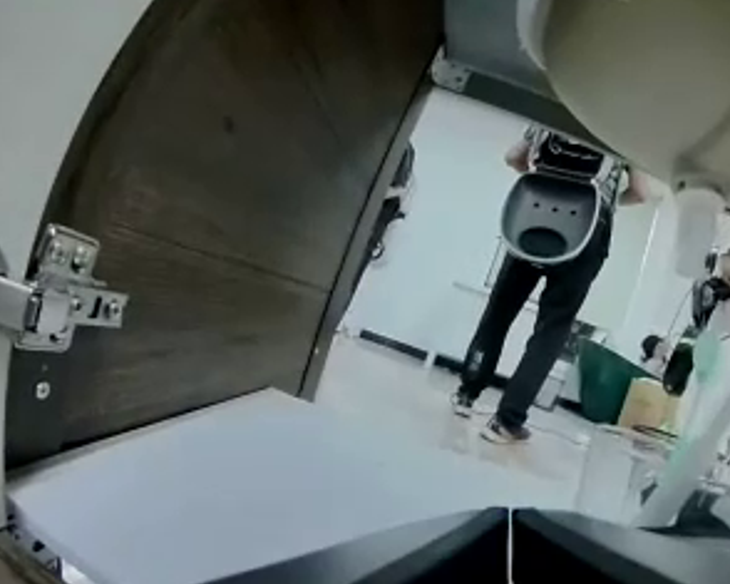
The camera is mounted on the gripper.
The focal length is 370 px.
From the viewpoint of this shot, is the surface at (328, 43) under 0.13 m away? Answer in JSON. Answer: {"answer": false}
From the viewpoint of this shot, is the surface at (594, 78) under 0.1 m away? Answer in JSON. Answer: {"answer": false}
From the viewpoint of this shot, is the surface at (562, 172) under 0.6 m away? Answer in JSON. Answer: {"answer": false}
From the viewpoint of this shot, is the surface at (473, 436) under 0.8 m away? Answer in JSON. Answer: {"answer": false}
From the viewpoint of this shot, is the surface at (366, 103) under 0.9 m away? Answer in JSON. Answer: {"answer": true}
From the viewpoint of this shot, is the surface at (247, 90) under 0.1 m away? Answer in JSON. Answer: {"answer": false}
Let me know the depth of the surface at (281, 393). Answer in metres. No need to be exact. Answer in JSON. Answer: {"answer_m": 0.38}
